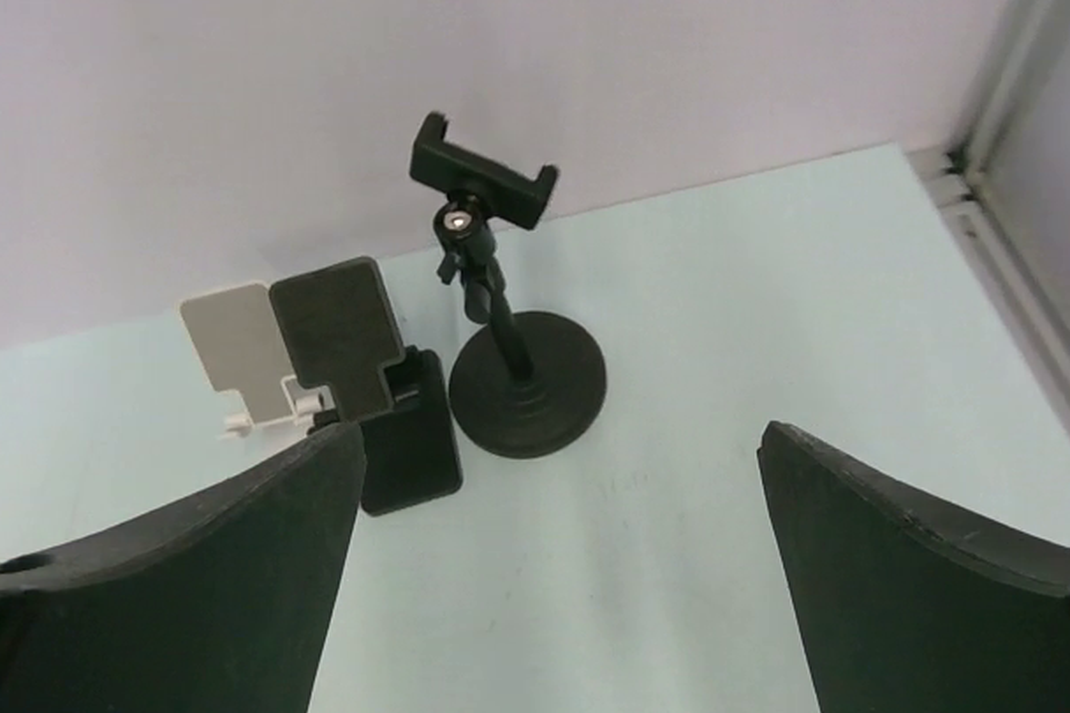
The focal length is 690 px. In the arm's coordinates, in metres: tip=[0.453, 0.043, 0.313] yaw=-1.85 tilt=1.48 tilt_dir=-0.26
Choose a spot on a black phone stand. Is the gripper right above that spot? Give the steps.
Black phone stand: at (528, 382)
Going straight down, the gripper lands at: (661, 670)
Error right in the image ≈ -0.074 m
Error up in the image ≈ 0.181 m
Image right, in the arm's axes = (cos(yaw), sin(yaw)) = (cos(-1.85), sin(-1.85)) = (-0.276, -0.961)
Image up, in the arm's axes = (-sin(yaw), cos(yaw)) = (0.961, -0.276)
Move = error right * image right + error up * image up = -0.074 * (-0.276, -0.961) + 0.181 * (0.961, -0.276) = (0.194, 0.021) m
Target = tip + move = (0.453, 0.043) + (0.194, 0.021) = (0.647, 0.064) m
Distance to move = sqrt(0.194^2 + 0.021^2) = 0.195 m
Lined up (within 0.02 m)? 0.195 >= 0.02, so no
